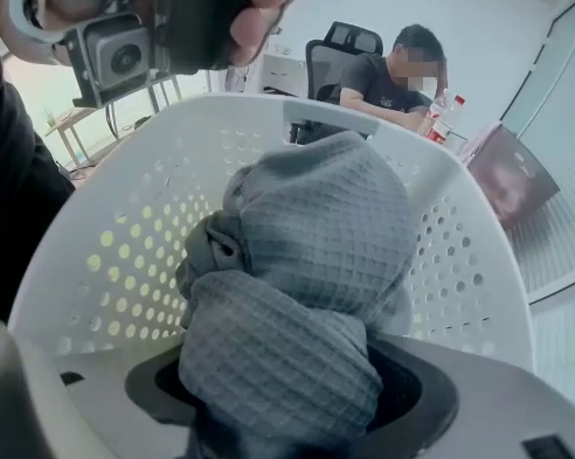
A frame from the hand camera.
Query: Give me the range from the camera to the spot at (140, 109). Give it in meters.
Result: I'd estimate 1.557 meters.
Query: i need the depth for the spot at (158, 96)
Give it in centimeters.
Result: Its depth is about 160.1 centimeters.
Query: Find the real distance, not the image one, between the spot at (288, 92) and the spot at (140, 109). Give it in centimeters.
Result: approx 224.3 centimeters
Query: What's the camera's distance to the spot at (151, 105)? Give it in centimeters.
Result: Depth: 169.4 centimeters.
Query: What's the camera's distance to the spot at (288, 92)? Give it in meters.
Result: Close to 2.642 meters.
